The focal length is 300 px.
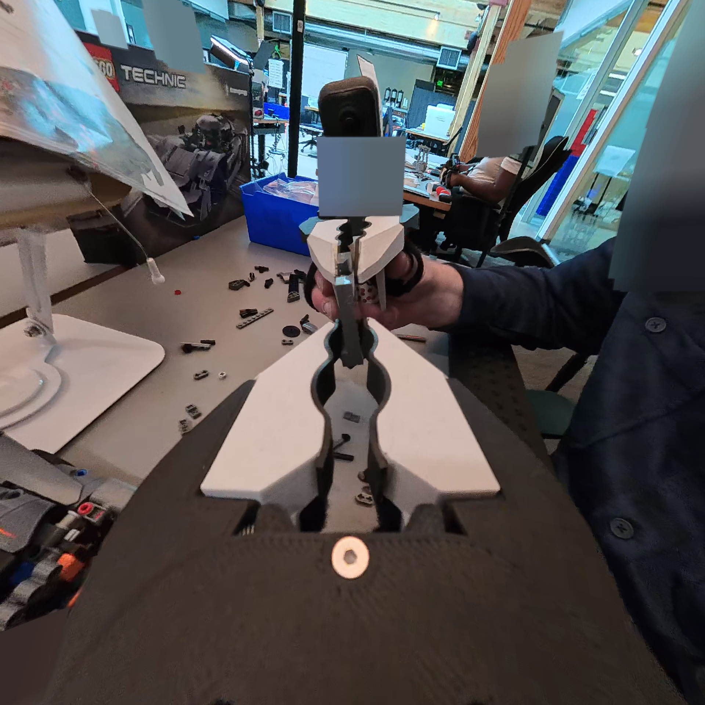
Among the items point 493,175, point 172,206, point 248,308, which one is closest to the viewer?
point 172,206

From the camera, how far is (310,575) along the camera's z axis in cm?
4.7

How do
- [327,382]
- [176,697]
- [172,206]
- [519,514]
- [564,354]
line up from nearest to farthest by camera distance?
[176,697], [519,514], [327,382], [172,206], [564,354]

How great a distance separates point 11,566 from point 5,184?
0.702ft

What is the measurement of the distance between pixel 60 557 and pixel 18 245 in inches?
9.55

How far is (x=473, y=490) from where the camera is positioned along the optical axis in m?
0.063

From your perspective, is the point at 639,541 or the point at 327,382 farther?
the point at 639,541

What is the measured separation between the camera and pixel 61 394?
27.1 cm

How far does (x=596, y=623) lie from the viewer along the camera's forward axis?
0.045 metres

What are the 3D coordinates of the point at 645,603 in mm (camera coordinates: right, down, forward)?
(206, 176, 208)

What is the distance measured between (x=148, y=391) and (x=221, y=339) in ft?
0.336

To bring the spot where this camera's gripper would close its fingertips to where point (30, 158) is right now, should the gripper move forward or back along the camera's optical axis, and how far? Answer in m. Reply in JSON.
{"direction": "forward", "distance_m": 0.042}

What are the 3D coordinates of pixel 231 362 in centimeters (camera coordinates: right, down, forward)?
(-14.0, 1.2, 34.5)

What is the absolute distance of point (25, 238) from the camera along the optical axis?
0.232 meters

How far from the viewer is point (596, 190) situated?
12.590ft

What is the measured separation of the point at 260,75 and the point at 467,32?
454.1 centimetres

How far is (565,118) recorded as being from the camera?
390.2cm

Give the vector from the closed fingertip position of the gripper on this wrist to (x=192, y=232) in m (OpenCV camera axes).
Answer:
(-0.307, -0.213, 0.414)

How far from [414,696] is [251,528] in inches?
1.47

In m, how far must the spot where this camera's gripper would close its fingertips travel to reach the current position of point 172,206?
0.275

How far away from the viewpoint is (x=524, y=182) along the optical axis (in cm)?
171.6

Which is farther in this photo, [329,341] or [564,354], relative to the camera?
[564,354]

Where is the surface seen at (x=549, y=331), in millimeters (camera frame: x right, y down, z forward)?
(264, -28, 397)

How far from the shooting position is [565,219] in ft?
13.384

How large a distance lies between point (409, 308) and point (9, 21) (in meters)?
0.359

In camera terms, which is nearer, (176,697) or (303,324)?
(176,697)

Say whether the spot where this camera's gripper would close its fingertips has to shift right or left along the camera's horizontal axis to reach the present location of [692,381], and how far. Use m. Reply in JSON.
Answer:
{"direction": "right", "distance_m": 0.272}
